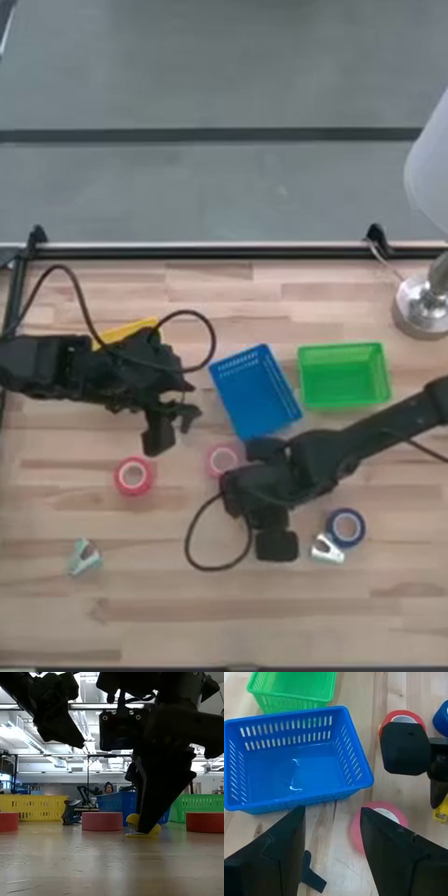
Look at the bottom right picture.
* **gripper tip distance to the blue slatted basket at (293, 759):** 8 inches
